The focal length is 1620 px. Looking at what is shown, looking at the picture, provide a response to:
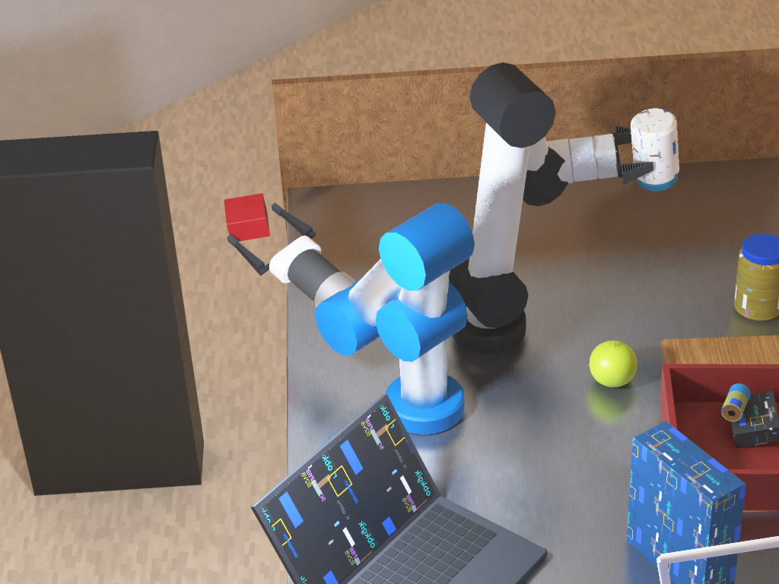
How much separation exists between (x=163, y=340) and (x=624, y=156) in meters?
1.00

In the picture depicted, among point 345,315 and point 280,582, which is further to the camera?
point 280,582

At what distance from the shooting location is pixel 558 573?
2.36 m

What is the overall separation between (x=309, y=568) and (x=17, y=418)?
1.29 meters

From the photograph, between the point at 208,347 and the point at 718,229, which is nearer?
the point at 718,229

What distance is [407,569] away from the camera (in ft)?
7.74

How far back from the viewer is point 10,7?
4348 millimetres

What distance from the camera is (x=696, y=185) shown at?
3.18 meters

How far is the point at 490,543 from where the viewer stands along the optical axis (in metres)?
2.40

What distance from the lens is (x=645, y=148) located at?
271.1cm

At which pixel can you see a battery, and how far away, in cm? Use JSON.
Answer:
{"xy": [736, 402], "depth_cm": 253.6}

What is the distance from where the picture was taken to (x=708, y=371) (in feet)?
8.56

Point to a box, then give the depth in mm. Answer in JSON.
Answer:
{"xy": [683, 505], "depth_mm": 2238}

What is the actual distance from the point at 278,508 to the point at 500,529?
13.97 inches

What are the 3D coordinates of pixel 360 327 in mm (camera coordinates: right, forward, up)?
(-47, 2590, -57)

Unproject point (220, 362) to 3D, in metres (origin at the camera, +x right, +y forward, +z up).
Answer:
(-0.406, 3.884, -0.169)

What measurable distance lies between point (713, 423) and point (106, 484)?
1475 millimetres

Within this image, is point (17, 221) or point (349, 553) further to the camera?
point (17, 221)

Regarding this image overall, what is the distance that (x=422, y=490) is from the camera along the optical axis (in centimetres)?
246.2
